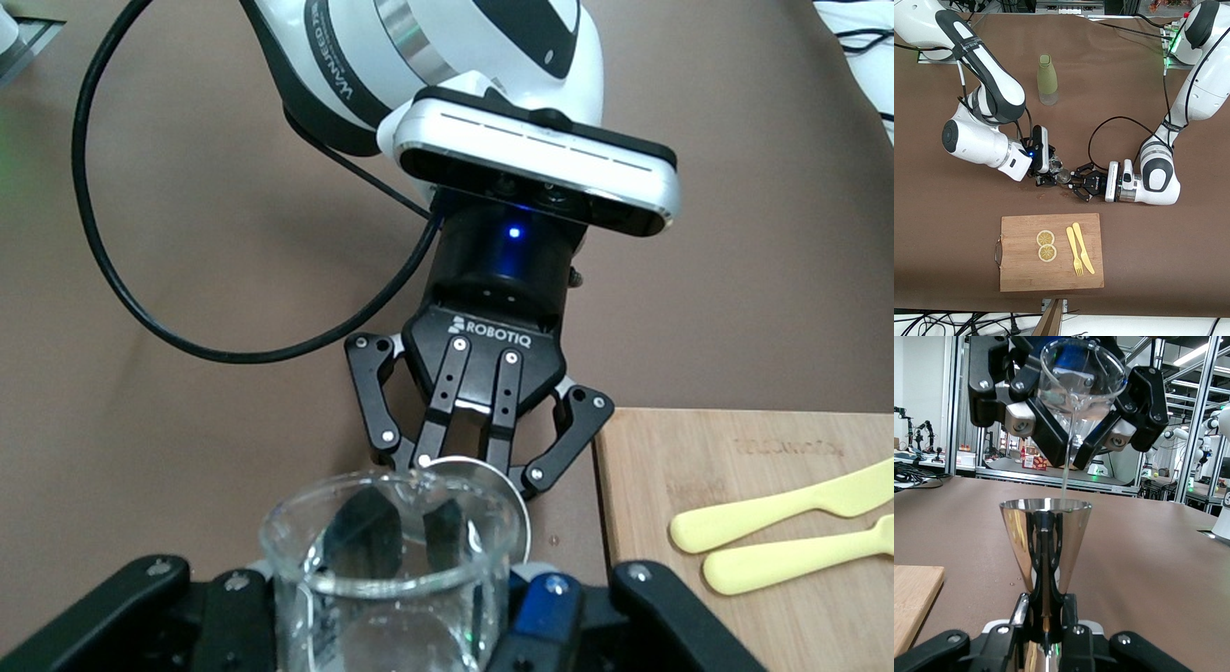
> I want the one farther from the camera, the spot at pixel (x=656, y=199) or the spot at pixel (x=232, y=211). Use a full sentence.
Of the spot at pixel (x=656, y=199) and the spot at pixel (x=232, y=211), the one with the larger depth is the spot at pixel (x=232, y=211).
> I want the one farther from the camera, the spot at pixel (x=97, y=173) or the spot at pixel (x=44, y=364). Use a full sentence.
Of the spot at pixel (x=97, y=173) and the spot at pixel (x=44, y=364), the one with the larger depth is the spot at pixel (x=97, y=173).
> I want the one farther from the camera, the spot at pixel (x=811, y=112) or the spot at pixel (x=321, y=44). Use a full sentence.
Of the spot at pixel (x=811, y=112) and the spot at pixel (x=321, y=44), the one with the larger depth is the spot at pixel (x=811, y=112).
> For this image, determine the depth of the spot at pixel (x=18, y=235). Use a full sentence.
The depth of the spot at pixel (x=18, y=235) is 45.6 centimetres.
